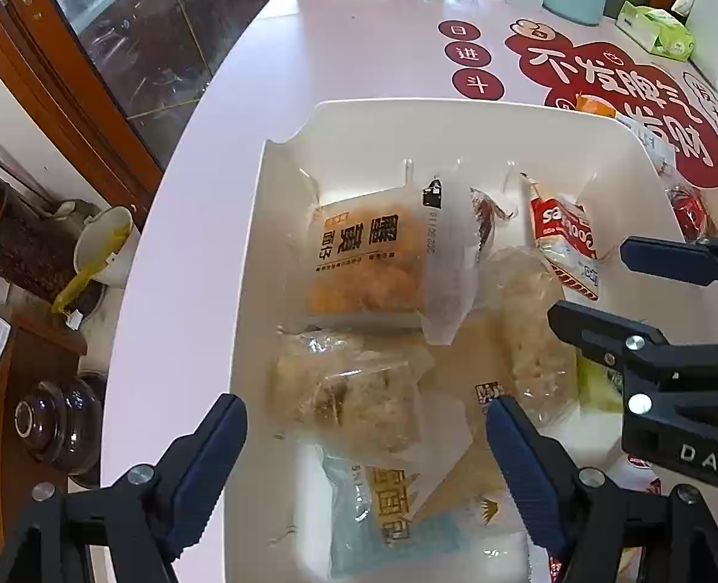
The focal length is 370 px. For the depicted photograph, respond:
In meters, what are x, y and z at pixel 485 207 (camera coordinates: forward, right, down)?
(0.234, 0.084, -0.056)

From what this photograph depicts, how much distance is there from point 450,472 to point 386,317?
8.3cm

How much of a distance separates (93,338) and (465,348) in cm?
130.9

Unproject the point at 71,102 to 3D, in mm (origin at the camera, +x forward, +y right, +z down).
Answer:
(687, -777, -521)

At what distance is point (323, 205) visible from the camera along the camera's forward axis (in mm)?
264

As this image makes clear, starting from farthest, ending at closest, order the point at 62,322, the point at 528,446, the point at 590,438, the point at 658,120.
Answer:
the point at 62,322 → the point at 658,120 → the point at 590,438 → the point at 528,446

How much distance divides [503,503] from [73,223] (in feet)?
4.537

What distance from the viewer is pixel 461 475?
0.530ft

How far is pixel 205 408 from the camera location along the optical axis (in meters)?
0.228

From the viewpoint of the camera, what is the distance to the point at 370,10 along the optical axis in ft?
1.401

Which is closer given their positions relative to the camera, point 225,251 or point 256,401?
point 256,401

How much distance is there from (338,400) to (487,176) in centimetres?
19.4

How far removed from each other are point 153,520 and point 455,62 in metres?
0.454

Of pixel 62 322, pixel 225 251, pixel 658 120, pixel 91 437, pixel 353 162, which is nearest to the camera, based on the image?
pixel 353 162

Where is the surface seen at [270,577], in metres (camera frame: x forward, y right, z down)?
(0.148, -0.047, 0.148)

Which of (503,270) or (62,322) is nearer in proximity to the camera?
(503,270)

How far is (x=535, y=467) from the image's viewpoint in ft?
0.251

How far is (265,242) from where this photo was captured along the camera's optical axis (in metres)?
0.188

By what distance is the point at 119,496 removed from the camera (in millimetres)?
62

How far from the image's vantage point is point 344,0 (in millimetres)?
449

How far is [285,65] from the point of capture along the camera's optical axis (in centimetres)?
37.5

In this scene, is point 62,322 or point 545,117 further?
point 62,322
